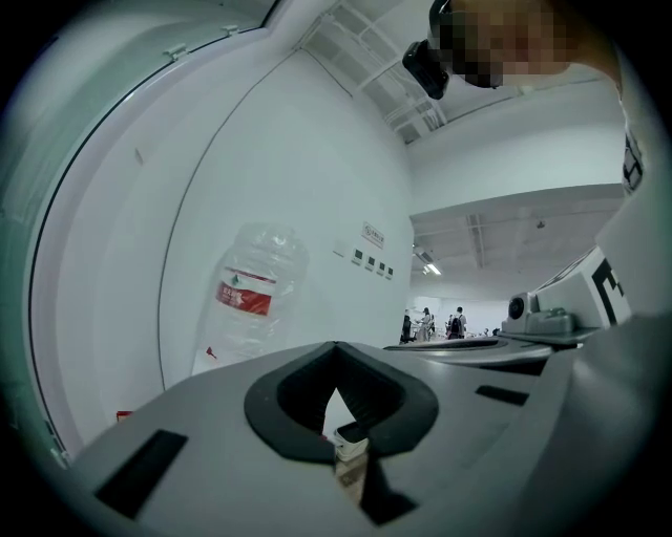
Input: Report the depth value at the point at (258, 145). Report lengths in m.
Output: 0.592 m
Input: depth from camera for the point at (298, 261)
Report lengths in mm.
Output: 461 mm
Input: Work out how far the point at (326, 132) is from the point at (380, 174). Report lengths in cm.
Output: 59.6 cm
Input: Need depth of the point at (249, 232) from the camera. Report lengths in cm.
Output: 41.2 cm
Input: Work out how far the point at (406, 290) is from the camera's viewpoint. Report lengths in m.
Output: 1.401 m
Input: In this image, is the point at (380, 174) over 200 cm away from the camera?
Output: no
